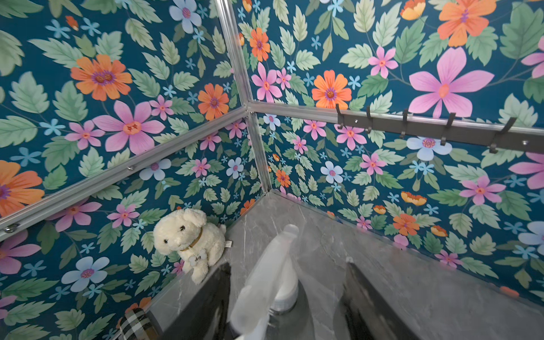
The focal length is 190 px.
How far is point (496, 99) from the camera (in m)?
0.342
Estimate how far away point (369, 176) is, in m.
0.597
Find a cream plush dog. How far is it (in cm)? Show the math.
Pixel: (184, 234)
Edge pixels: (162, 217), (217, 260)
Size in the image = √((217 - 162)² + (260 - 217)²) = 70 px
Actual size ≈ 22.6 cm
Depth = focal length × actual size / size in the image = 190 × 22.6 / 70 = 61.3 cm
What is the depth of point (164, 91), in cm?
53.8
